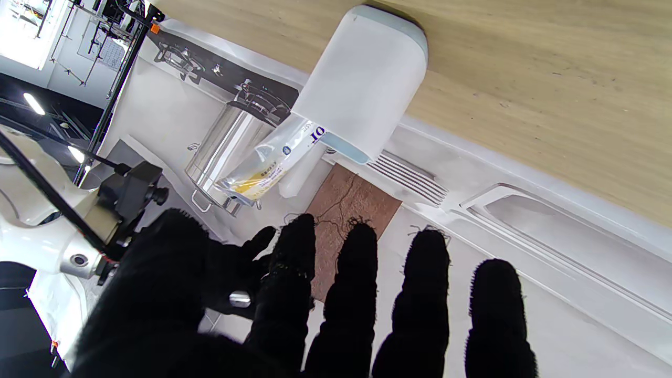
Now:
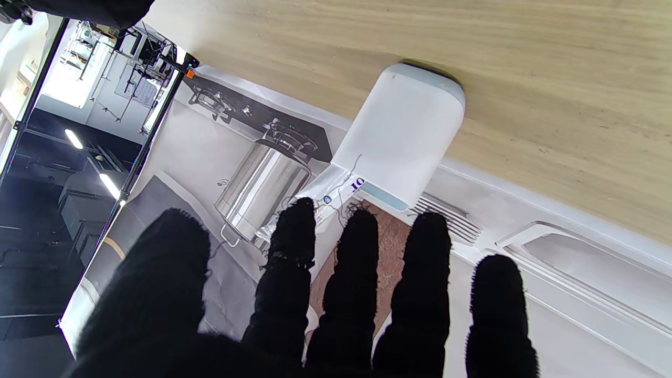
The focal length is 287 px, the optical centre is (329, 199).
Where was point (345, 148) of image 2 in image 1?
[305, 97]
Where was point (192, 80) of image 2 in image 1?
[157, 36]
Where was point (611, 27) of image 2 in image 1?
out of view
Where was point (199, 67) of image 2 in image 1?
[165, 21]
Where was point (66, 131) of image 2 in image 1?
[25, 95]
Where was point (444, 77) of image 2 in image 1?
[405, 20]
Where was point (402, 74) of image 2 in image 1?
[363, 16]
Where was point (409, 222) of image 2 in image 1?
[380, 186]
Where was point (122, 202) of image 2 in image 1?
[86, 168]
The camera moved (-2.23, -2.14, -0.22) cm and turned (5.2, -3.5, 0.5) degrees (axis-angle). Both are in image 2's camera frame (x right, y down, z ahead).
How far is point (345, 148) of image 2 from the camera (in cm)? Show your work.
In image 1: (305, 97)
Lens distortion: small
With the camera's turn undone = (305, 97) rotated by (-5.2, 3.5, -0.5) degrees = (322, 126)
Disparity in x = 322 - 345 = -23 px
Pixels from centre = 322 - 329 = -7 px
Depth = (focal length × move right - pixels from centre × move ahead) / disparity = (287 × (-2.23) - (-7) × (-0.22)) / (-23) = (-640.01 - 1.54) / (-23) = -641.55 / (-23) = 27.9 cm
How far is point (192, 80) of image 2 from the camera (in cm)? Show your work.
In image 1: (157, 36)
Lens distortion: small
With the camera's turn undone = (157, 36) rotated by (-5.2, 3.5, -0.5) degrees = (186, 75)
Disparity in x = 186 - 192 = -6 px, too small to triangulate
Depth ≈ 100.5 cm
